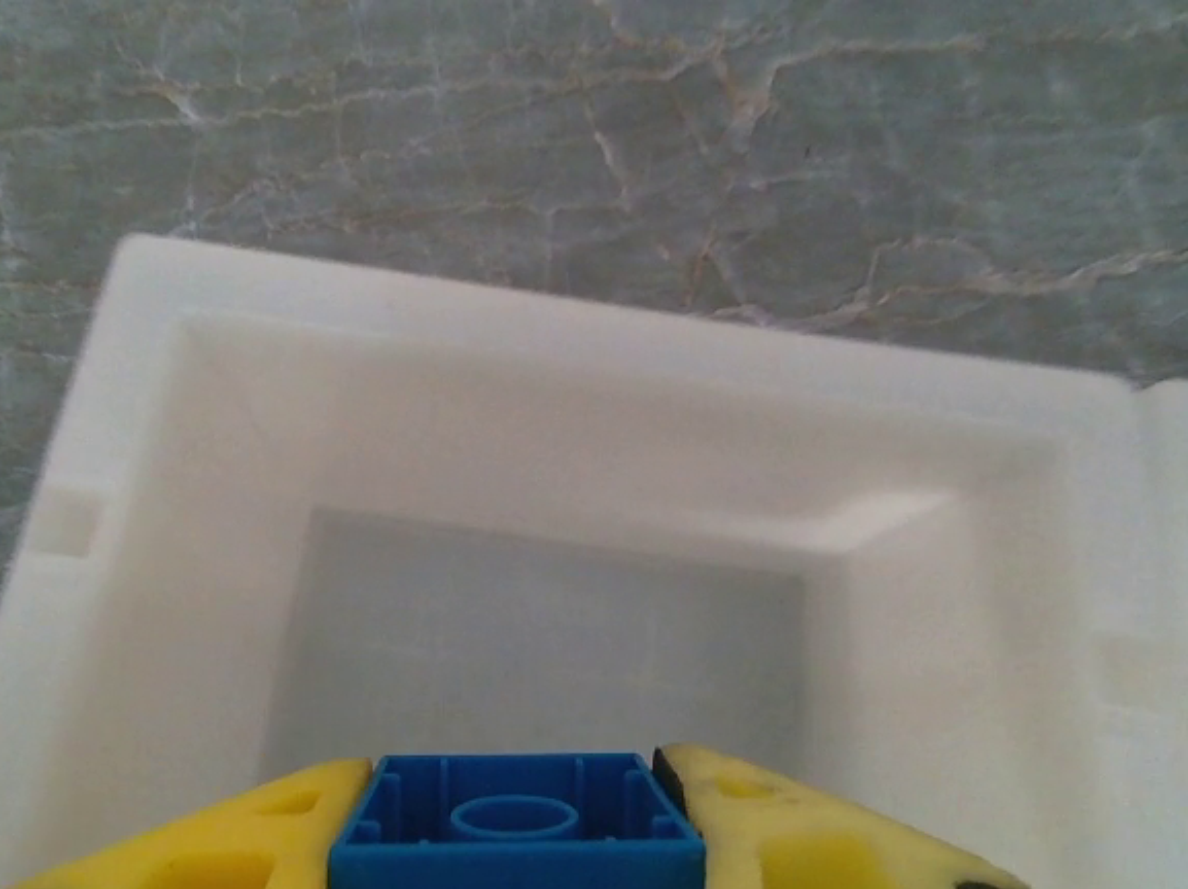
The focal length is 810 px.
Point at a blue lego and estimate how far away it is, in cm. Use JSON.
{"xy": [515, 855], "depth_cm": 6.5}
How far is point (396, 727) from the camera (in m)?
0.153
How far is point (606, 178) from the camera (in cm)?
19.2
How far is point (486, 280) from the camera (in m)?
0.183
